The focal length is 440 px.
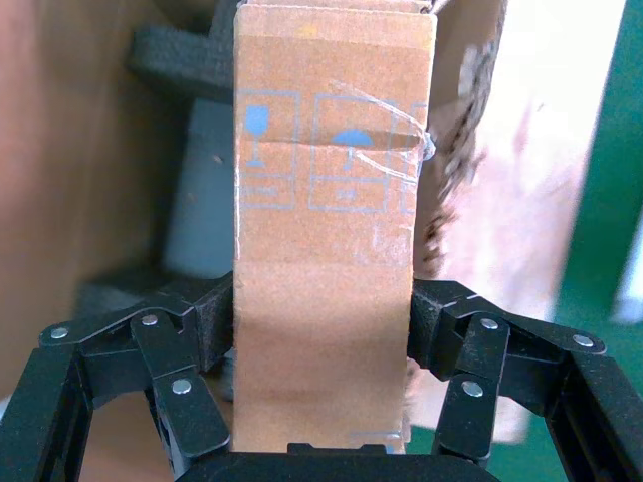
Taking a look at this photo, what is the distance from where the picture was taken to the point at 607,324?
1.578 feet

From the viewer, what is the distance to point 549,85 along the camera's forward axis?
446mm

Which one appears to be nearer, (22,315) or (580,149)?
(22,315)

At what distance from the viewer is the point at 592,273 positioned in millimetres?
474

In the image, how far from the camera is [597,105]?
0.450 m

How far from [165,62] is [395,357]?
37.2 centimetres

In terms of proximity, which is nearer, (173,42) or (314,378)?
(314,378)

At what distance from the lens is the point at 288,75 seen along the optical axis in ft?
0.381

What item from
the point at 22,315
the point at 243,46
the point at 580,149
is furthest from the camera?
the point at 580,149

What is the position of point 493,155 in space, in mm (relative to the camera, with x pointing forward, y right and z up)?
(454, 172, 86)

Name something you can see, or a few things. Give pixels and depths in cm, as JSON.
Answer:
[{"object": "box", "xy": [325, 231], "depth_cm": 12.4}]

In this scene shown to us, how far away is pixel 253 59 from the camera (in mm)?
115

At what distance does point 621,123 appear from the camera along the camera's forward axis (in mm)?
453

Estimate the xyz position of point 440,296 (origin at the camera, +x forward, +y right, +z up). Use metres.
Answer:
(0.129, 0.034, -0.016)

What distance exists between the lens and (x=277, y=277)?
0.125m

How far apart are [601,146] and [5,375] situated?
577 mm

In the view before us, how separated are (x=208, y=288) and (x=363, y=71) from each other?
0.074 metres

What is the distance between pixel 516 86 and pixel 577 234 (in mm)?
163
